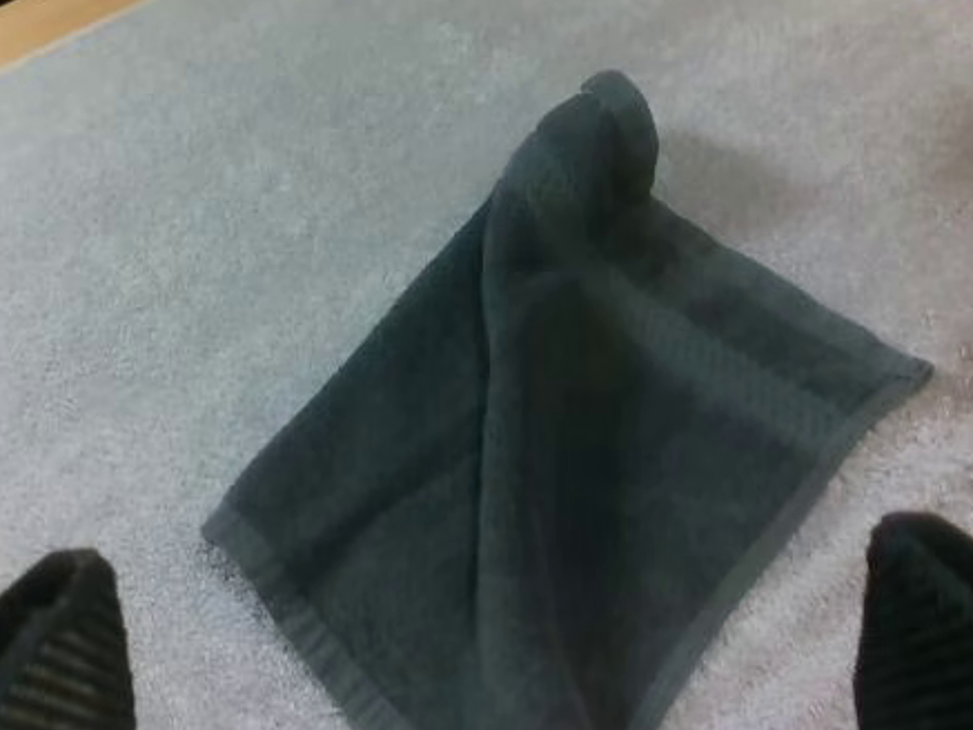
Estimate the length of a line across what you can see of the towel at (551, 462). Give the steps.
Physical size ~ 17.0 cm
Endpoints: (384, 321), (725, 610)
Size in the image = sqrt((725 - 384)**2 + (610 - 321)**2) = 447 px
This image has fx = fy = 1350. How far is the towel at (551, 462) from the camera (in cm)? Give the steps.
Depth = focal length * physical size / size in the image = 1350 * 17.0 / 447 = 51.3 cm
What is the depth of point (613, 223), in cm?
57.0
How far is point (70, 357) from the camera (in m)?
0.550
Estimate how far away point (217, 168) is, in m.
0.623
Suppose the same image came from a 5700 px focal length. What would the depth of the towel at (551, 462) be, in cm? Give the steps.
Depth = focal length * physical size / size in the image = 5700 * 17.0 / 447 = 216.8 cm
